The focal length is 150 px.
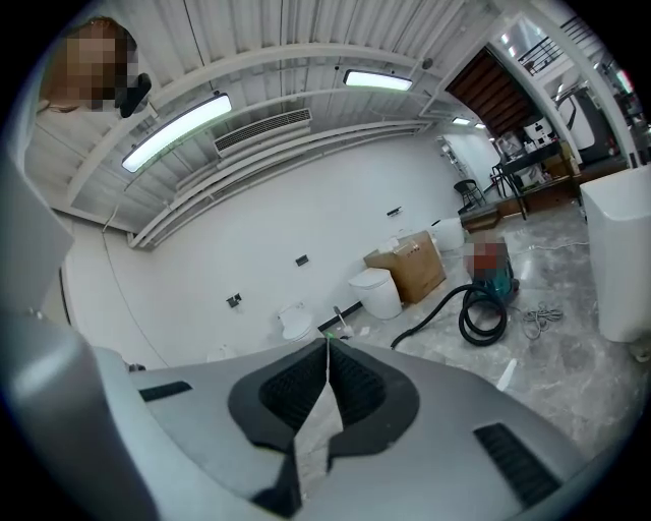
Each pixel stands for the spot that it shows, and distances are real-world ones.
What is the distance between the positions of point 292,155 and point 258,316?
241.3 cm

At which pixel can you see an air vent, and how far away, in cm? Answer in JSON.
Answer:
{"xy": [262, 130], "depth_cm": 145.6}

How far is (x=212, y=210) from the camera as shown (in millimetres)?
1992

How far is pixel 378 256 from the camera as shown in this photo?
181.2 centimetres

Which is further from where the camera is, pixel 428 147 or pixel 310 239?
pixel 428 147

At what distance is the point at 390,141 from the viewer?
2.67 m

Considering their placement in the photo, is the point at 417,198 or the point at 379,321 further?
the point at 417,198

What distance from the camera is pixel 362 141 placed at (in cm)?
238.7

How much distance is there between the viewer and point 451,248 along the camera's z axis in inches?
87.38

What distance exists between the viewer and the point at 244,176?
1.98 meters

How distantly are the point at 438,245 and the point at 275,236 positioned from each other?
2.77 m

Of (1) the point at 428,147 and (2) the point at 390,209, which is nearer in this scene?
(2) the point at 390,209

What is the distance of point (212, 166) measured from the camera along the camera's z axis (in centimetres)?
159.1

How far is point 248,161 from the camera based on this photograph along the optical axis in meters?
1.67

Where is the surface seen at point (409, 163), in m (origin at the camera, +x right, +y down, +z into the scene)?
(1.719, -2.073, 2.699)

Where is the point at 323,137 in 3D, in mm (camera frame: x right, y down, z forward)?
(-59, -1919, 2010)

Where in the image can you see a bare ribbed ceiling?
(284, 61)

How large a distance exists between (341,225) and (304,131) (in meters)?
1.48

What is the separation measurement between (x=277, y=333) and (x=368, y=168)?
3142 mm
